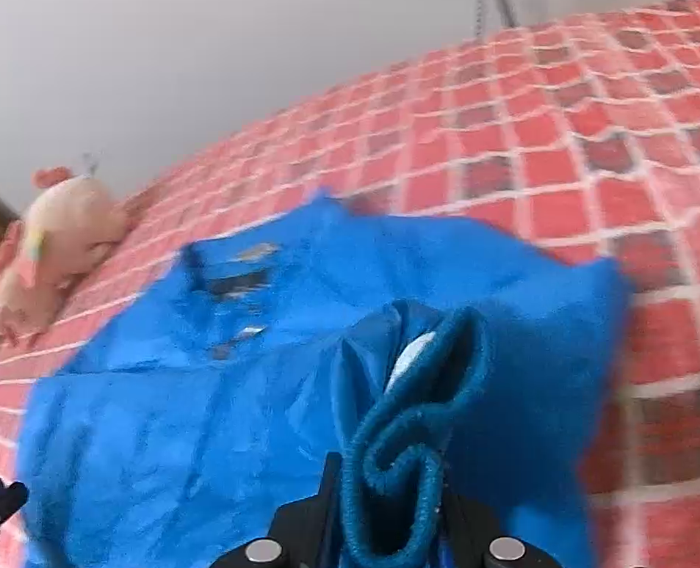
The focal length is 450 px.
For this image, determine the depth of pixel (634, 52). 338mm.
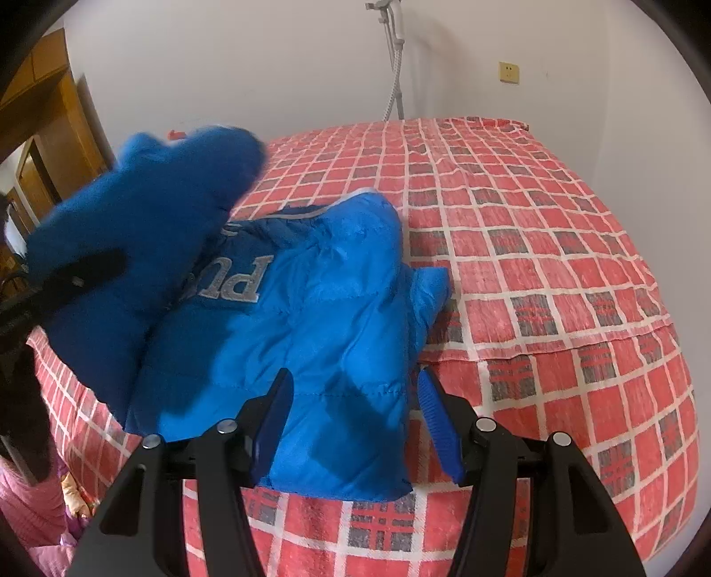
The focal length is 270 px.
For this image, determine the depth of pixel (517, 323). 202mm.
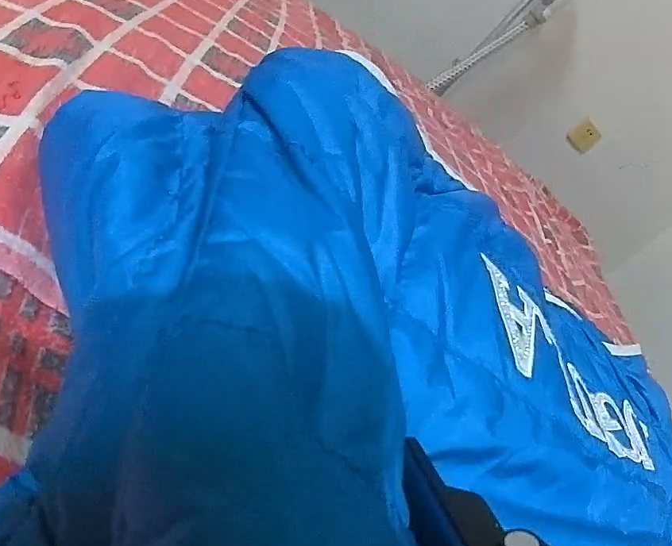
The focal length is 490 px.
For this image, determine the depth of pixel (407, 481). 96mm.
